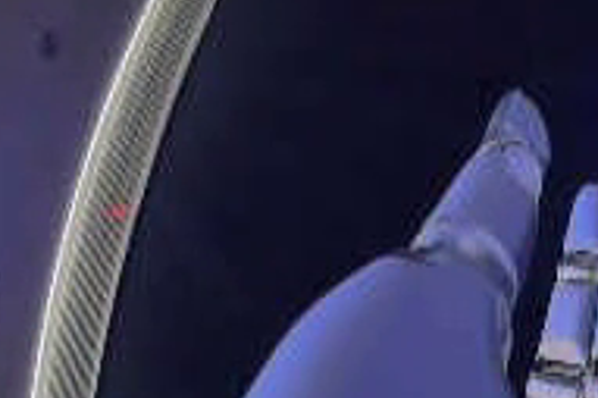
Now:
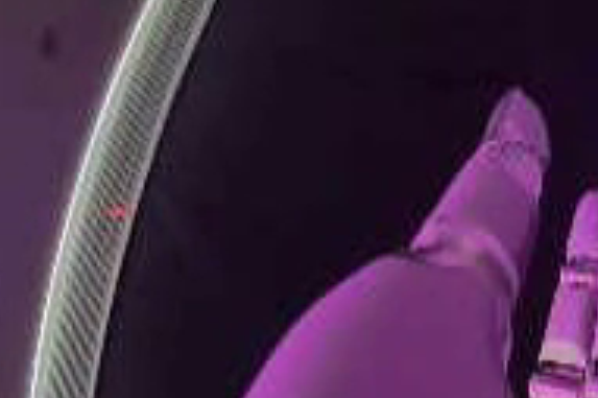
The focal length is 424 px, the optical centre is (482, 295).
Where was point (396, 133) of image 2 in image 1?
[396, 133]
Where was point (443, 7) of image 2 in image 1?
[443, 8]
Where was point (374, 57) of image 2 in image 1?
[374, 58]
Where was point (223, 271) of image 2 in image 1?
[224, 272]
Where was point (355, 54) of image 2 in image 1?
[355, 55]
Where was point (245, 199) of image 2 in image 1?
[246, 200]
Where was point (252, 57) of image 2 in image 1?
[252, 59]
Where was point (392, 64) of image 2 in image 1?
[393, 64]
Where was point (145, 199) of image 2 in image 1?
[146, 202]
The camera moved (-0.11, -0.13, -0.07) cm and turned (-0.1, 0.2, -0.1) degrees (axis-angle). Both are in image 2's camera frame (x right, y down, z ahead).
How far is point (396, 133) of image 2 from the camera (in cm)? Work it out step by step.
Same point in image 1: (396, 133)
Lens distortion: too large to triangulate
Estimated depth ≈ 86.0 cm
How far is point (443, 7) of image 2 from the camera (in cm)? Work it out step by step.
Same point in image 1: (443, 8)
Lens distortion: too large to triangulate
Estimated depth ≈ 90.1 cm
